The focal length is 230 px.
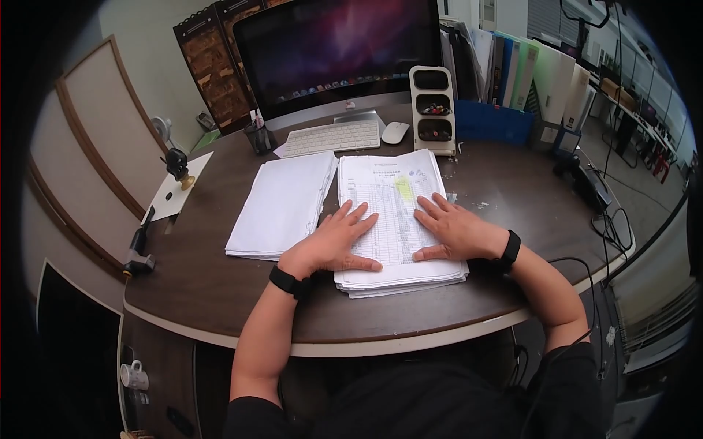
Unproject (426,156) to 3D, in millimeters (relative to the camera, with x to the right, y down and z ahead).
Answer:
(142, -155, 472)

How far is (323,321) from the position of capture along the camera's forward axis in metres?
0.34

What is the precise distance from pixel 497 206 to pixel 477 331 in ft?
0.86

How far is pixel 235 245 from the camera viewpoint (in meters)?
0.42

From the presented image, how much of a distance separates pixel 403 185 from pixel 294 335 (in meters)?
0.36

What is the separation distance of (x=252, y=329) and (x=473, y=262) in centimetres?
36.4

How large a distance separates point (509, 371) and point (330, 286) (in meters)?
0.45

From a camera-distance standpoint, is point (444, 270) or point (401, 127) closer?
point (444, 270)

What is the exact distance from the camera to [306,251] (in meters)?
0.31

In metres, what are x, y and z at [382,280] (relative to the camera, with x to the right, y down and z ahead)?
(0.031, 0.087, 0.348)

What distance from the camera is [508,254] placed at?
269 millimetres

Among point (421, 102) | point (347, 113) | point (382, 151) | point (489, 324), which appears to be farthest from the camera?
point (347, 113)

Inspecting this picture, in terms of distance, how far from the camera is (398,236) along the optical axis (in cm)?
39.2

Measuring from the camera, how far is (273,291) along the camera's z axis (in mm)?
286

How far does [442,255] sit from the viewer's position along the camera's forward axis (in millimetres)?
342

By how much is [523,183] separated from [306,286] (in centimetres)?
56.0

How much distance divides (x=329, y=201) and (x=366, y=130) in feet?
0.84

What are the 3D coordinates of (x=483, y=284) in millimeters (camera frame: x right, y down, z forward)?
(205, 99, 333)

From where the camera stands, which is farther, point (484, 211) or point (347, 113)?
point (347, 113)

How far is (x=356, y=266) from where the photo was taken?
1.137 feet

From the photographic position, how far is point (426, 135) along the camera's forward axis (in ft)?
1.58

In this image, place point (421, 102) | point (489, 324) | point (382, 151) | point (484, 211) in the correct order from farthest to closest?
point (382, 151)
point (421, 102)
point (484, 211)
point (489, 324)

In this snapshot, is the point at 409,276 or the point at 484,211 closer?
the point at 409,276
